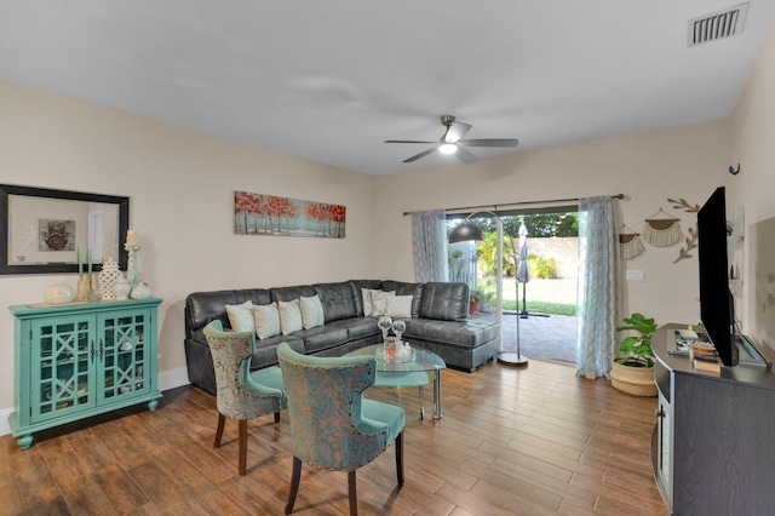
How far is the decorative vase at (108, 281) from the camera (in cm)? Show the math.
Endpoints: (116, 261), (101, 299)
Physical span ~ 36.4 cm
Span in the image = sqrt((116 - 101)**2 + (299 - 261)**2) = 41 px
Focal length ~ 360 px
Distance = focal length * physical span / span in the image = 360 * 36.4 / 41 = 319.6 cm
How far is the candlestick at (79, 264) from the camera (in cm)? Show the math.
Endpoints: (78, 247), (81, 277)
Physical span ~ 26.8 cm
Span in the image = sqrt((81 - 78)**2 + (277 - 247)**2) = 30 px
Distance = focal length * physical span / span in the image = 360 * 26.8 / 30 = 321.6 cm
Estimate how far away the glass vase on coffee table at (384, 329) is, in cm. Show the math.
Endpoints: (388, 316), (383, 341)
Physical span ~ 24.0 cm
Span in the image = sqrt((388 - 383)**2 + (341 - 316)**2) = 25 px
Distance = focal length * physical span / span in the image = 360 * 24.0 / 25 = 345.6 cm
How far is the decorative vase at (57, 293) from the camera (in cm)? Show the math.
Endpoints: (43, 294), (75, 292)
Physical span ~ 25.5 cm
Span in the image = sqrt((75 - 43)**2 + (294 - 292)**2) = 32 px
Distance = focal length * physical span / span in the image = 360 * 25.5 / 32 = 286.9 cm
